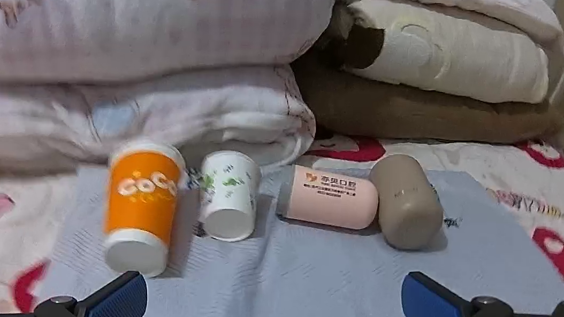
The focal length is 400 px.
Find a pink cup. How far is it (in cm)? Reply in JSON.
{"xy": [331, 196], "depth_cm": 43.4}
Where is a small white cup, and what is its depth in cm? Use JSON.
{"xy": [230, 196], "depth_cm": 40.2}
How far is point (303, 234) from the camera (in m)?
0.447
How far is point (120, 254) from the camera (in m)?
0.343
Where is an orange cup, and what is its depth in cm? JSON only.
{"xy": [143, 208], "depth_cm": 35.8}
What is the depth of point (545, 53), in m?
0.678
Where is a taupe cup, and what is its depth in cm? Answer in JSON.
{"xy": [408, 202], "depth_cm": 41.4}
